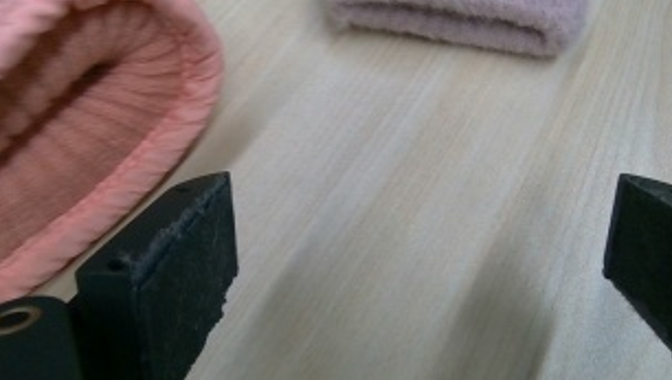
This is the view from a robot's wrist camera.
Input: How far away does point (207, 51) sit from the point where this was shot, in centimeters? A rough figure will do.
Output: around 12cm
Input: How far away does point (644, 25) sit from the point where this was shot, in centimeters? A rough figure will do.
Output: around 14cm
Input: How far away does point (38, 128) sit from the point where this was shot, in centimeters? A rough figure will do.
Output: around 11cm
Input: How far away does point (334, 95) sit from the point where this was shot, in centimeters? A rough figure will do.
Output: around 14cm
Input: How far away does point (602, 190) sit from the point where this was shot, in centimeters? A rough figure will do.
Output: around 13cm
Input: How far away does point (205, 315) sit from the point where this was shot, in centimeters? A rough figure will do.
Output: around 8cm
